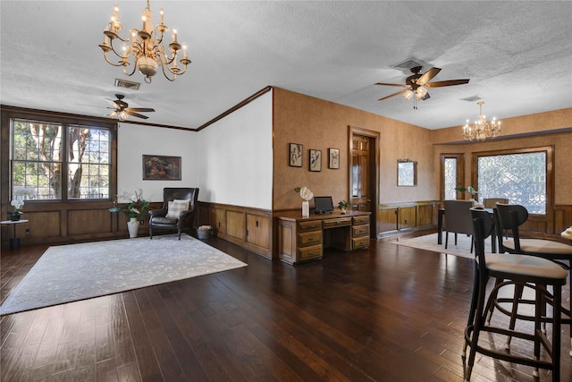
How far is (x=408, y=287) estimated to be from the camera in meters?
3.19

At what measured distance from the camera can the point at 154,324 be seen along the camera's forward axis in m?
2.35

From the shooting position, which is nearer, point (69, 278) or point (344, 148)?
point (69, 278)

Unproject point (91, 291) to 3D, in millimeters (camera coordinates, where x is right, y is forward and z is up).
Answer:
(-2278, 3080, -1173)

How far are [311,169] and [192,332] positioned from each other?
137 inches

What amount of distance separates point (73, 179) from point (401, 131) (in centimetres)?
815

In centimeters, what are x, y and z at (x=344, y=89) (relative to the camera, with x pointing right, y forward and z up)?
(103, 461, 179)

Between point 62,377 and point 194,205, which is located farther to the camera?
point 194,205

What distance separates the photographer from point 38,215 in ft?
18.7

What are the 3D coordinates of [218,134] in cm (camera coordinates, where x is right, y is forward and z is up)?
(-165, 645, 138)

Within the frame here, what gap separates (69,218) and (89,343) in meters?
5.23

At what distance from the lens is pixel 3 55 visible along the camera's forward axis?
337 cm

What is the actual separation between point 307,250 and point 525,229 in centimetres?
647

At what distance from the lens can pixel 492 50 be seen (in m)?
3.30

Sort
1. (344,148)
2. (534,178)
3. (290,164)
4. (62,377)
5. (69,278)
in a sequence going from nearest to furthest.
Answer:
(62,377) < (69,278) < (290,164) < (344,148) < (534,178)

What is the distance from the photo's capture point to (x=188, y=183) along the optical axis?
25.1 feet

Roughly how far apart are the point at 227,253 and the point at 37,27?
3878 millimetres

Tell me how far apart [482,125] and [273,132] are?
4.76 metres

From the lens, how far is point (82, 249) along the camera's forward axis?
5.20 meters

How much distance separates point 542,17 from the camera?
2652mm

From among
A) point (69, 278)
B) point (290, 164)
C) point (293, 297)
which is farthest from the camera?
point (290, 164)

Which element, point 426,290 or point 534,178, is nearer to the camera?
point 426,290

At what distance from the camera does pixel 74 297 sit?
2908 mm
